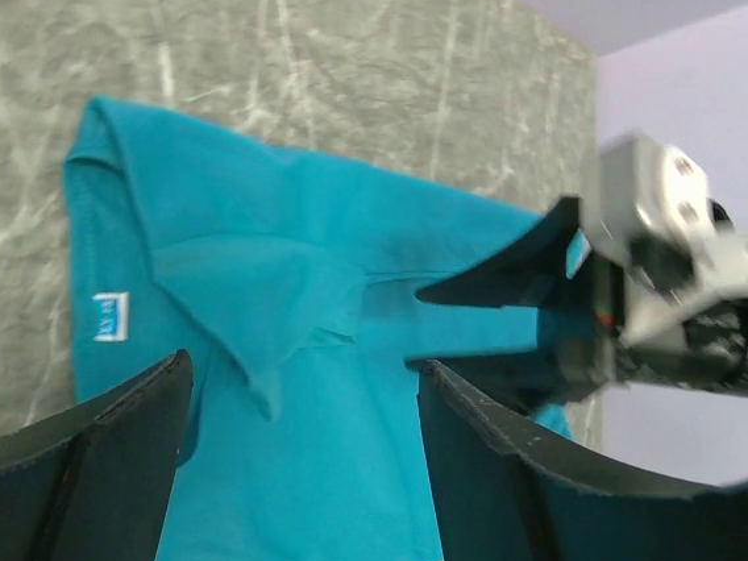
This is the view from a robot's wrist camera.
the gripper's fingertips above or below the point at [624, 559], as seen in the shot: Above
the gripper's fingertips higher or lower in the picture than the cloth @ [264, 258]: Lower
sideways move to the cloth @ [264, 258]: 0.036 m to the left
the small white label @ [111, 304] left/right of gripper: Left
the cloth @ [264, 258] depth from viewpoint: 0.339 m
